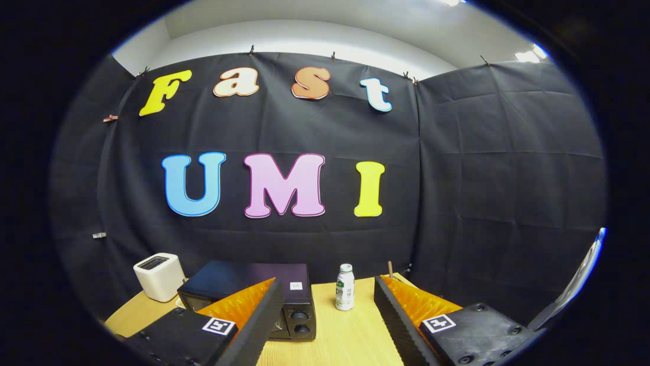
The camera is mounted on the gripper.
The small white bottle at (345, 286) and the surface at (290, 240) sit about 43.1 cm from each other.
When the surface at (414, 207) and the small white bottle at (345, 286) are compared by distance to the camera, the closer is the small white bottle at (345, 286).
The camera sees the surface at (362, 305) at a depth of 52.0 cm.
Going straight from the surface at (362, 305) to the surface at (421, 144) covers 113.7 cm.
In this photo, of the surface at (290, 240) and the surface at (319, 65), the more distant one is the surface at (319, 65).
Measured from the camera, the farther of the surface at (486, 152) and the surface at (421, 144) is the surface at (421, 144).
